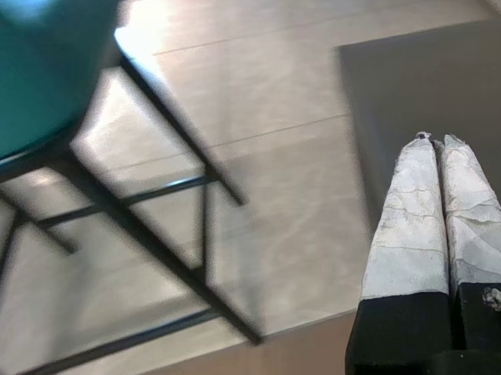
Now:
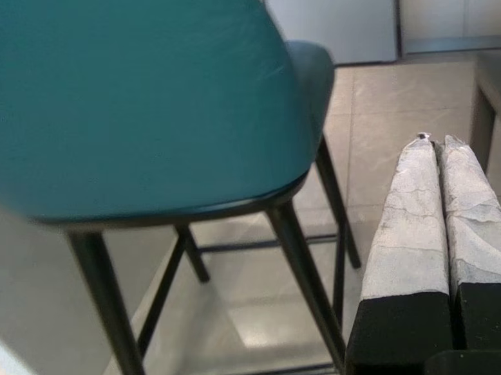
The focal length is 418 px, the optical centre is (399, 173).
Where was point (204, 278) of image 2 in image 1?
[70, 249]
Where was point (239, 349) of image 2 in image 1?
[120, 314]
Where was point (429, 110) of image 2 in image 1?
[308, 25]
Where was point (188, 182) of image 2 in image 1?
out of view
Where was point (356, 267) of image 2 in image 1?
[238, 205]
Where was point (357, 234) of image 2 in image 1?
[236, 171]
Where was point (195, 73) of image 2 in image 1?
out of view
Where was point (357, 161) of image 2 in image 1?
[233, 92]
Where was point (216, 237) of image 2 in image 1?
[79, 202]
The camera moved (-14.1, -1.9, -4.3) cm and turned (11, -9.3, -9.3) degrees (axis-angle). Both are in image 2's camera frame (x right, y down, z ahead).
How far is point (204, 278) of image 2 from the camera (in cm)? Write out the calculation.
In image 1: (70, 249)
Lens distortion: too large to triangulate
Depth by eye ≈ 108.9 cm
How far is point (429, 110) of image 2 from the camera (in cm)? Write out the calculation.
In image 1: (308, 25)
Lens distortion: small
Without the rotation = (308, 25) rotated by (-11, 9.3, 9.3) degrees = (397, 106)
Disparity in x = 397 - 429 = -32 px
Pixels from centre = 397 - 399 = -2 px
Depth = (focal length * move right - pixels from centre * move ahead) / disparity = (418 * (-14.1) - (-2) * (-4.3)) / (-32) = (-5893.8 - 8.6) / (-32) = -5902.4 / (-32) = 184.4 cm
